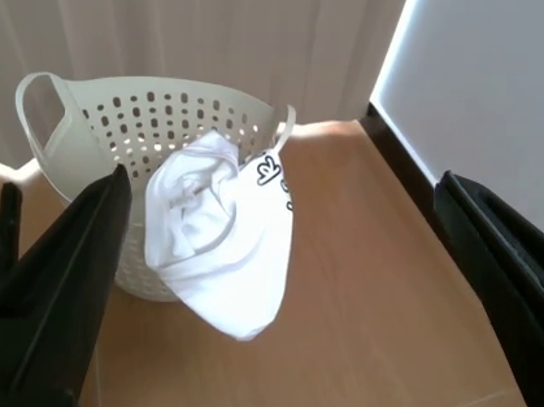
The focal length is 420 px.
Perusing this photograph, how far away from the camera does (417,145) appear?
3.679 ft

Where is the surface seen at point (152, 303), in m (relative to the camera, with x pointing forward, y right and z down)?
(0.882, -0.250, 0.212)

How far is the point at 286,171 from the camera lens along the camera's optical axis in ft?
3.860

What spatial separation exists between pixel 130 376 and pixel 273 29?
82.1 centimetres

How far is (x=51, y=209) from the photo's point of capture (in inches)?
39.88

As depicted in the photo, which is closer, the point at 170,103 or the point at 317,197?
the point at 170,103

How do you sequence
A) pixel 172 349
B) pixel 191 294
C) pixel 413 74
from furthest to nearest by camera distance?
1. pixel 413 74
2. pixel 172 349
3. pixel 191 294

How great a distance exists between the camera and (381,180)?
1198 mm

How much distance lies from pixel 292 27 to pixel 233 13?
154mm

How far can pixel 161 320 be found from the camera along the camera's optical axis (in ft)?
2.827

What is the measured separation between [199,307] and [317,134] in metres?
0.797

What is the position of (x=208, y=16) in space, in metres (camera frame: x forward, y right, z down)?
(0.938, -0.141, -0.417)

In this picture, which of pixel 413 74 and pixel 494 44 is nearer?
pixel 494 44

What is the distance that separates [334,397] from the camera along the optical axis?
31.62 inches

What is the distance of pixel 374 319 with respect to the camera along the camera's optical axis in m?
0.916

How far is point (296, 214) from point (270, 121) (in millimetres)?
344

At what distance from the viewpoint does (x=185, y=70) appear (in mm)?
1022

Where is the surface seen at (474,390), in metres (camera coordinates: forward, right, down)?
(0.846, 0.400, 0.371)

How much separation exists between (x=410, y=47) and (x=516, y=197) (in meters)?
0.460

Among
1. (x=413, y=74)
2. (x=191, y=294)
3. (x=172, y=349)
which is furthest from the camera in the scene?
(x=413, y=74)

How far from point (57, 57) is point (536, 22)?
3.060 feet

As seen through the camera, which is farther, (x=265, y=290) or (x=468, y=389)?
(x=468, y=389)

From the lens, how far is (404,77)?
1.124 meters
